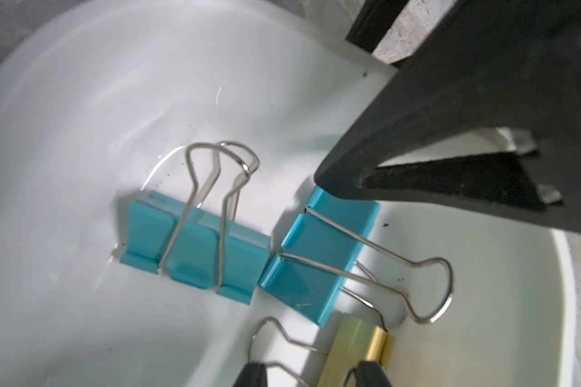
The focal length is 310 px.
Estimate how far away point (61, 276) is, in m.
0.101
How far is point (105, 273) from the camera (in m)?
0.113
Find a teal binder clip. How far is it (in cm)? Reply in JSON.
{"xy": [187, 241], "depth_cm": 11.1}
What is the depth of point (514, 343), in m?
0.103
